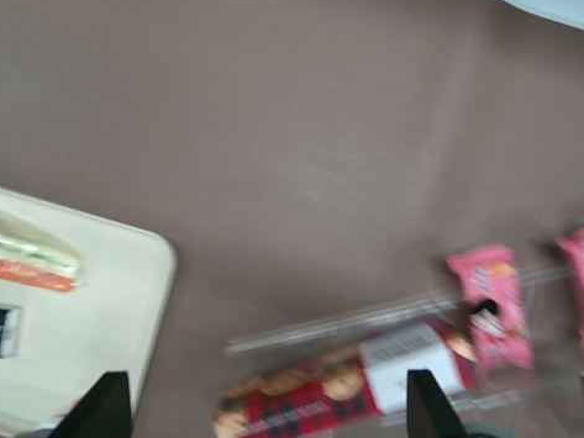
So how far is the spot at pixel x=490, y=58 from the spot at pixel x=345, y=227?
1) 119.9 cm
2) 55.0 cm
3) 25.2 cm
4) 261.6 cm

3

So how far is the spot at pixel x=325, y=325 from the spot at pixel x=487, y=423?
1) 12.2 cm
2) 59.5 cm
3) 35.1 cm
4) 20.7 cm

4

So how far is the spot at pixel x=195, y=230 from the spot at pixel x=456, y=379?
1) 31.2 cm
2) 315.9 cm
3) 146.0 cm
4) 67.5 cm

1

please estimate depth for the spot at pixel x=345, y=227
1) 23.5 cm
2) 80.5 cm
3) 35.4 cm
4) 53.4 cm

4

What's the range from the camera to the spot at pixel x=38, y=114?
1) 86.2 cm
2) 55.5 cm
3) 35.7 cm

2

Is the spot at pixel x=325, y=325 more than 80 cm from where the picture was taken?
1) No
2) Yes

1

